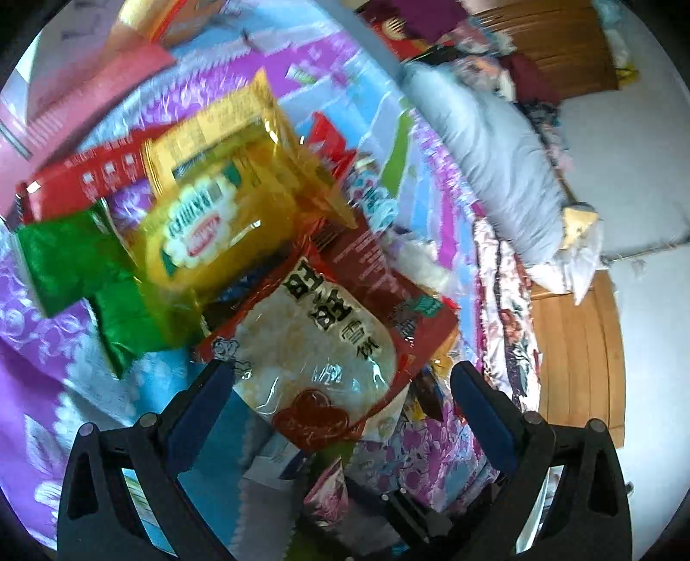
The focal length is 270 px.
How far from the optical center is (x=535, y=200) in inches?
27.58

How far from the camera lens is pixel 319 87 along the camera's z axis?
283 millimetres

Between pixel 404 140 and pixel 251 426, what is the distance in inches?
20.53

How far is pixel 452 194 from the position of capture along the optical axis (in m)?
0.608

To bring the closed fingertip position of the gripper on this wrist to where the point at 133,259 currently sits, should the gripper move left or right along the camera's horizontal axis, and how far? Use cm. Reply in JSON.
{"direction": "left", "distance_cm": 11.4}

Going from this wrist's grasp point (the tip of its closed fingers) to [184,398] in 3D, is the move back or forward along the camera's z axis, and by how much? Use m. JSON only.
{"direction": "back", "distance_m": 0.063}

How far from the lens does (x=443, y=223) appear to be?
1.636 ft

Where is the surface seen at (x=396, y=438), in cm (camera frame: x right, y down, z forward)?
(5.4, 15.5, 23.9)

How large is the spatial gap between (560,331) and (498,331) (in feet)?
1.606

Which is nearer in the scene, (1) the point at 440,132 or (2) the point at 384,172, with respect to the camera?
(2) the point at 384,172

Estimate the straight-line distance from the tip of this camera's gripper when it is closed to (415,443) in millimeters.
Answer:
211

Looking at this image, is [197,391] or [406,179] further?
[406,179]

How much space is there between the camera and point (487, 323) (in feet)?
1.943

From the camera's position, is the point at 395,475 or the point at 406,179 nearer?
the point at 395,475

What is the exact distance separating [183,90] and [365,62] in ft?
1.656

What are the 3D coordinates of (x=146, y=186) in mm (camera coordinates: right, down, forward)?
(-118, -61, 118)

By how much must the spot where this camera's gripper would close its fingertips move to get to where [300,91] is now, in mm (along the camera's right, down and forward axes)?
(-51, -268, 119)

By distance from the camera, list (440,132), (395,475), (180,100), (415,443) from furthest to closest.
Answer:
(440,132) → (415,443) → (395,475) → (180,100)

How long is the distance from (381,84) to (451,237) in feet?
1.253

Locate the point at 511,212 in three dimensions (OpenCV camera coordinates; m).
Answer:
(0.554, -0.249, 0.727)

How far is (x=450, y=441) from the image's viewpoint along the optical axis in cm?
32.1

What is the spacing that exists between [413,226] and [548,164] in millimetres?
880

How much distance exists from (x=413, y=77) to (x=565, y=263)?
2.813ft

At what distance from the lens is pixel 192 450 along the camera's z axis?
0.195 feet

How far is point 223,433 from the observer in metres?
0.131

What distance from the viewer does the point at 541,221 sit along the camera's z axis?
715 millimetres

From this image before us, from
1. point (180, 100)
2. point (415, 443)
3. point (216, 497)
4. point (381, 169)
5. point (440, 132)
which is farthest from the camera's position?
point (440, 132)
